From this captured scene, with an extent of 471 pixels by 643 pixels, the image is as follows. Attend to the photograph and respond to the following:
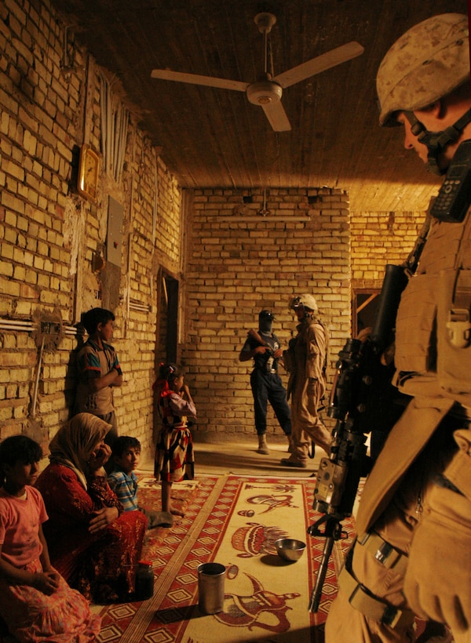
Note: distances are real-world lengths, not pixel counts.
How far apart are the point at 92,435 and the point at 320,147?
4.78 metres

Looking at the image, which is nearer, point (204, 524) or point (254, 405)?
point (204, 524)

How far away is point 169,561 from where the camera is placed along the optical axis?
304cm

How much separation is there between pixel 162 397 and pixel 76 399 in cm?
71

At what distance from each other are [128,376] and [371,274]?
572 cm

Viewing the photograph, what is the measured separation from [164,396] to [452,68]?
3.08 meters

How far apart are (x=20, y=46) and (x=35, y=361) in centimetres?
211

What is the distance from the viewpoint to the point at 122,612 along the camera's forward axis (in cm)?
245

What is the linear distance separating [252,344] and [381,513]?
530 centimetres

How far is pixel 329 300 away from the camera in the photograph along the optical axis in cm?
750

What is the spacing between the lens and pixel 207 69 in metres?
4.46

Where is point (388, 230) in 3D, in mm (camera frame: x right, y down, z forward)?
(2921, -1740, 9359)

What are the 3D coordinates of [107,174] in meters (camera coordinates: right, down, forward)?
(-1.23, -1.41, 4.72)

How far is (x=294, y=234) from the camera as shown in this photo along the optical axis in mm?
7648

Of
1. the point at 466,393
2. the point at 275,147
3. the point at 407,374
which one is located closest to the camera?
the point at 466,393

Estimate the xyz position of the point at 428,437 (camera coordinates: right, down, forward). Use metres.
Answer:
(0.47, 0.29, 1.21)

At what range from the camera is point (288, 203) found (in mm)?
7699

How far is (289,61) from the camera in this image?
14.3 feet

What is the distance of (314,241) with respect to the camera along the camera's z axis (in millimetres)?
7602

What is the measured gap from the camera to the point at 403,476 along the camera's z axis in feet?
4.20

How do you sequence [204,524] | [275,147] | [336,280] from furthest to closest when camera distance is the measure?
[336,280] > [275,147] > [204,524]

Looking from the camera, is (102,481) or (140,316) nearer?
(102,481)

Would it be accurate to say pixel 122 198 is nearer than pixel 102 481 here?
No
